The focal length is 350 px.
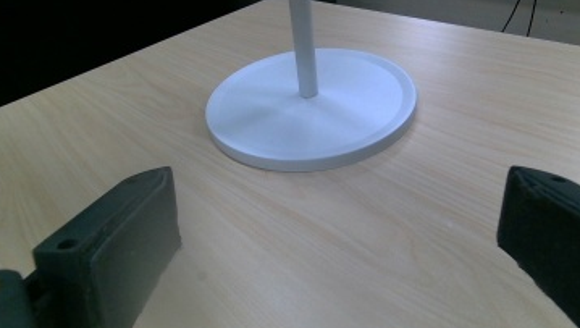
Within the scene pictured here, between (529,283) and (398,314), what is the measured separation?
7.5 centimetres

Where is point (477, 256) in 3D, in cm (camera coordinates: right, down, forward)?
(11.2, 5.5, 20.5)

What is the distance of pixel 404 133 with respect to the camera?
0.300 meters

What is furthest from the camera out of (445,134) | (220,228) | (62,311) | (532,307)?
(445,134)

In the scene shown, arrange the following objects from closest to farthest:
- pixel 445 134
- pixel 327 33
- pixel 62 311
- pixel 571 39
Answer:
pixel 62 311 → pixel 445 134 → pixel 327 33 → pixel 571 39

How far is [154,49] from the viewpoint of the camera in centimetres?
53.1

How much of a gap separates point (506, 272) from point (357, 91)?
20.7 centimetres

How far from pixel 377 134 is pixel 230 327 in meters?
0.179

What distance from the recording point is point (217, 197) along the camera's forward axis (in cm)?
27.3

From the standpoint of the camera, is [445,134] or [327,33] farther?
[327,33]

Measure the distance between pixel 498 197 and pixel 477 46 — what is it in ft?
0.825

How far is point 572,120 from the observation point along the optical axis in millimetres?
284

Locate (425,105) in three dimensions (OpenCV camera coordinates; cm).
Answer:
(13.0, -5.6, 32.8)

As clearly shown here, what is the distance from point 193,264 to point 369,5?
5.207 ft

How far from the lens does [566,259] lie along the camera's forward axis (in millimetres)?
69

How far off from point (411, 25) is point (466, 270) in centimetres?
38.5

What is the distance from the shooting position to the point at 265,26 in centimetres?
54.4

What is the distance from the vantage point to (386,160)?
278 mm

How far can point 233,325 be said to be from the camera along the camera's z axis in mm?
196

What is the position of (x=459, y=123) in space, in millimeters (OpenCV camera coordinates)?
(149, -36, 301)

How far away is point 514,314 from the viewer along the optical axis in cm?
17.8

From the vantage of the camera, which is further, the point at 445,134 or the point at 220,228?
the point at 445,134

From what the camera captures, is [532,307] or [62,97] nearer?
[532,307]
